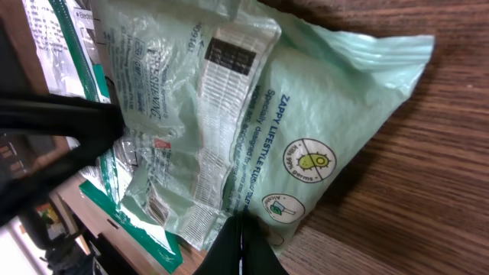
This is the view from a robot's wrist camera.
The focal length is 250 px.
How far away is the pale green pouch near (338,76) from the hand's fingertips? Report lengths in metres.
0.066 m

